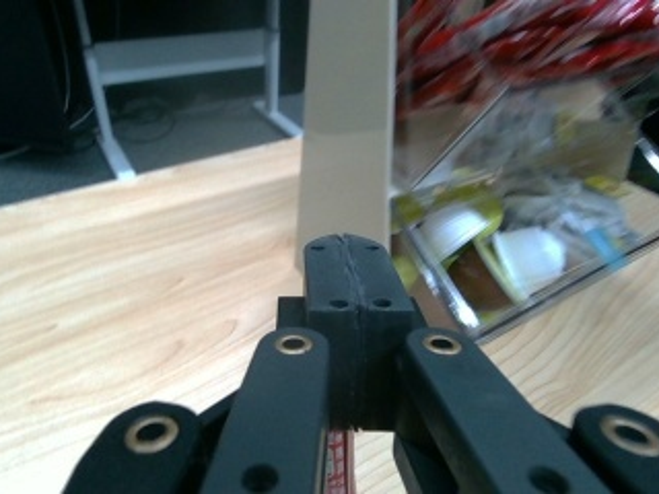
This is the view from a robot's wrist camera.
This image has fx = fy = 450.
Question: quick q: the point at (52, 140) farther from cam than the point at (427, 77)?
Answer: Yes.

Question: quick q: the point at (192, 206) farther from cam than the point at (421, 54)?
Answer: Yes.

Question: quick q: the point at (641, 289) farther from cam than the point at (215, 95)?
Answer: No.

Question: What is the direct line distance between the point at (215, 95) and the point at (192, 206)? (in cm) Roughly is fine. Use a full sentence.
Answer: The vector from the point at (215, 95) to the point at (192, 206) has a length of 196 centimeters.

